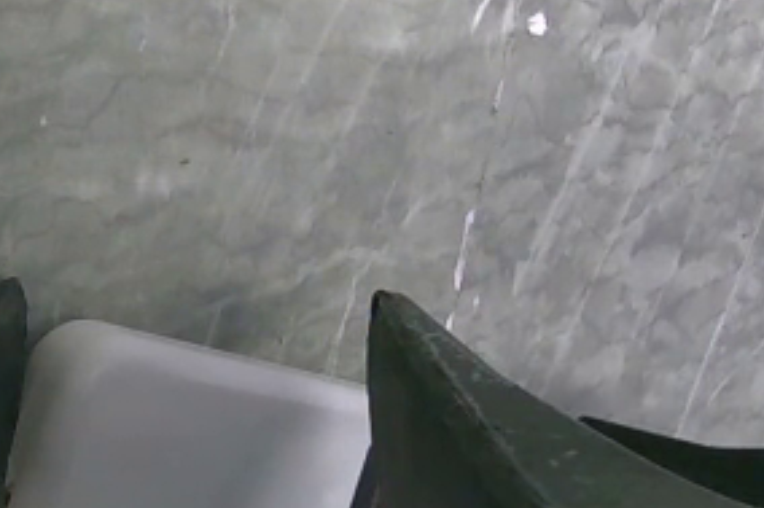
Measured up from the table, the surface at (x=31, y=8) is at 0.0 cm.
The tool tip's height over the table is 2.0 cm.
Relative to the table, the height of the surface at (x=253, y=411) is 1.8 cm.
